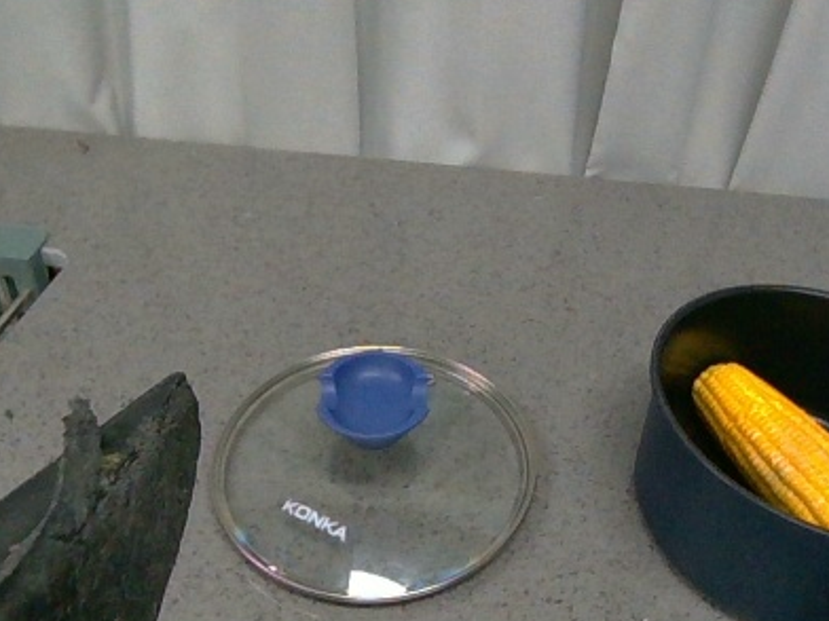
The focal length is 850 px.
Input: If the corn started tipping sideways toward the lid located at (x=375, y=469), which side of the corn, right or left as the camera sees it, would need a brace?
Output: Left.
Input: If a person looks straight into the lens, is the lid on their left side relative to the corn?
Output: No.
